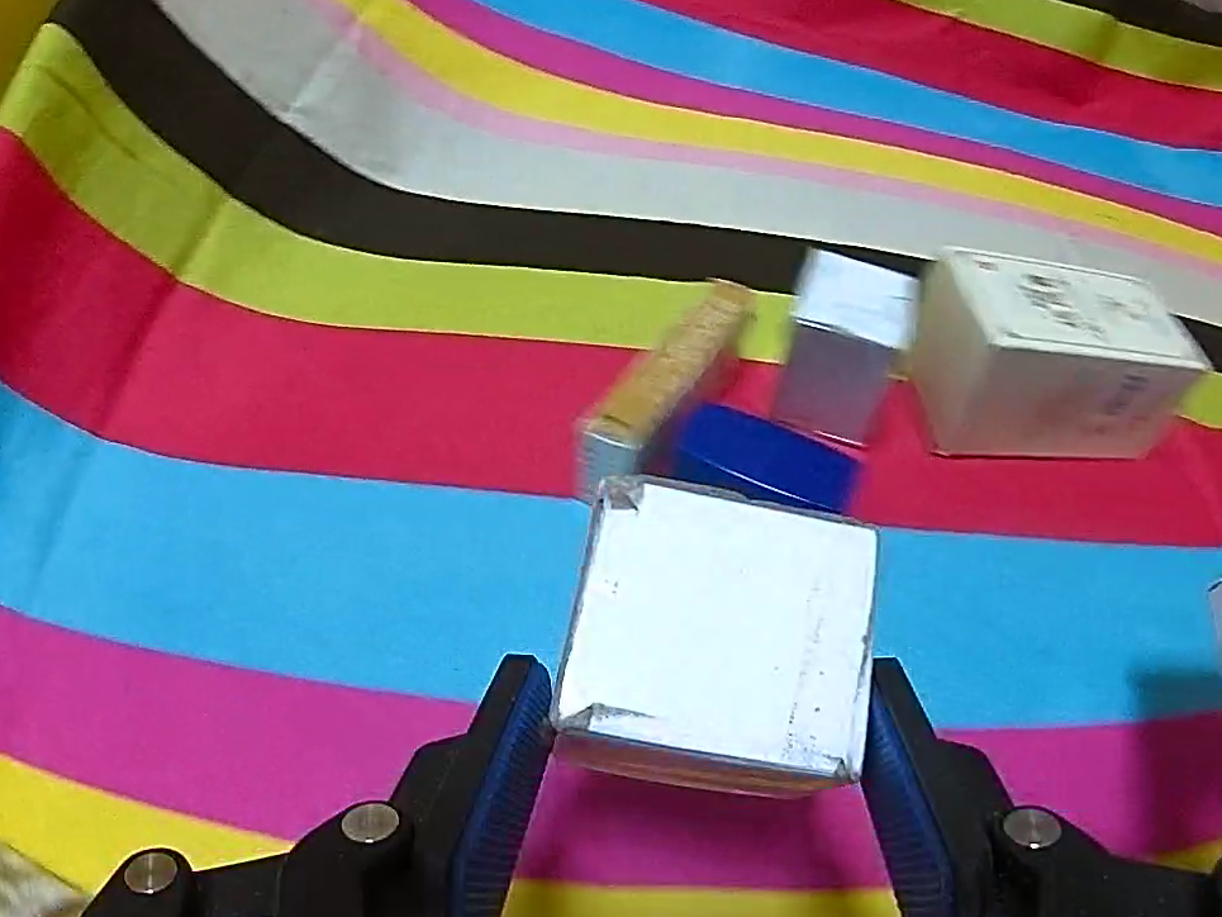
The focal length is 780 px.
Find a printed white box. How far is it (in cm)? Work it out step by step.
Pixel: (721, 631)
Edges: (574, 616), (870, 665)
Span in the image = √((870 - 574)² + (665 - 616)²) = 300 px
Physical span ≈ 4.2 cm
Depth = focal length × physical span / span in the image = 780 × 4.2 / 300 = 10.9 cm
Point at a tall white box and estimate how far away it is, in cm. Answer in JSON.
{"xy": [1030, 356], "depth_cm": 21.3}
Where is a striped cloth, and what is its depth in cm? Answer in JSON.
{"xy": [369, 145], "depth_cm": 29.6}
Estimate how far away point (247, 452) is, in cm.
20.7
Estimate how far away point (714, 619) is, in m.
0.107
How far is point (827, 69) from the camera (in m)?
0.459
